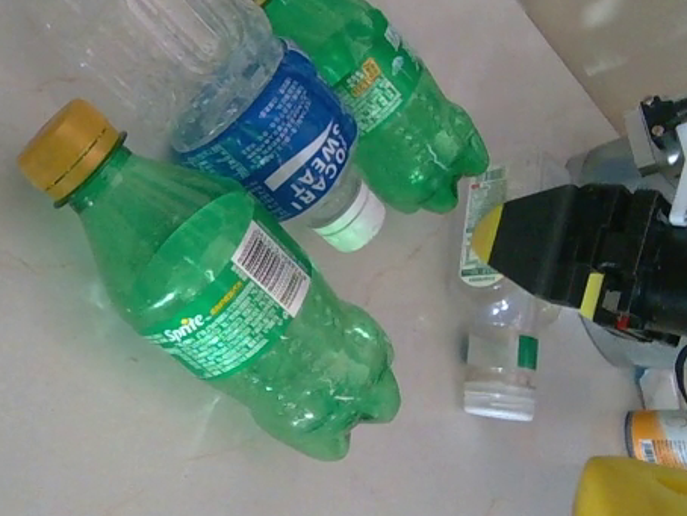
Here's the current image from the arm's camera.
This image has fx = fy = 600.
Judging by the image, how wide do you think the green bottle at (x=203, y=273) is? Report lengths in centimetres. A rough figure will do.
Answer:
6cm
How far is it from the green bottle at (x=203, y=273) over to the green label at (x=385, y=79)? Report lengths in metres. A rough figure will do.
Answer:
0.14m
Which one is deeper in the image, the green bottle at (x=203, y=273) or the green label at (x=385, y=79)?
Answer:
the green label
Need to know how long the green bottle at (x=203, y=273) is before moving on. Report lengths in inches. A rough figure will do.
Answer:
6in
